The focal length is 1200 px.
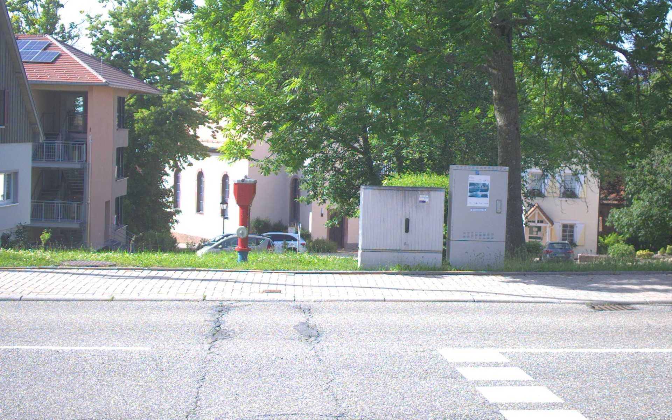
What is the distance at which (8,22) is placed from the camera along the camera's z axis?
44447mm

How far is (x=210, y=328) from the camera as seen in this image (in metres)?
11.3

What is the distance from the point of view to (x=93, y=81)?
61949 millimetres

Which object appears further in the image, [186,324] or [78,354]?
[186,324]

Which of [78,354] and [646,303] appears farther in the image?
[646,303]

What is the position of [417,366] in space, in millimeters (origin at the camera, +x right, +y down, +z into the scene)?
(660, 1257, 9422)

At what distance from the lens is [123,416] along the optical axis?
744cm

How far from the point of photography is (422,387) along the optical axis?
8.51m

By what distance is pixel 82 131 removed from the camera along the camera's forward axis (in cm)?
6623

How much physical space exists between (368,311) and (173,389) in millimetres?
4669

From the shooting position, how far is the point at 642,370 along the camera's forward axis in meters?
9.40

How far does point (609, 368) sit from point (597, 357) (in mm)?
590

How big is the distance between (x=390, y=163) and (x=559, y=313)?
15.2 metres

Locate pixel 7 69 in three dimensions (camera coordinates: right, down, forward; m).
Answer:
(-12.13, -5.04, 44.61)

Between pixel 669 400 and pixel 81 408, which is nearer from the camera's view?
pixel 81 408

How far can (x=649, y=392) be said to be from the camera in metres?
8.50

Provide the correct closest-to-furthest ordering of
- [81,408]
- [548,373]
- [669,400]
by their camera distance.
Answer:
[81,408], [669,400], [548,373]

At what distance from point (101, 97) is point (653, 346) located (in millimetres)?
54770

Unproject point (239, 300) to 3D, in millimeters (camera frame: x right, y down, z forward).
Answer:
(-1041, 1046, 13313)

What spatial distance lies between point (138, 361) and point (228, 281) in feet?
17.6

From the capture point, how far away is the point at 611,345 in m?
10.6

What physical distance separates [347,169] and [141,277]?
13660 mm

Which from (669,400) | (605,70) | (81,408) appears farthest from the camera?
(605,70)
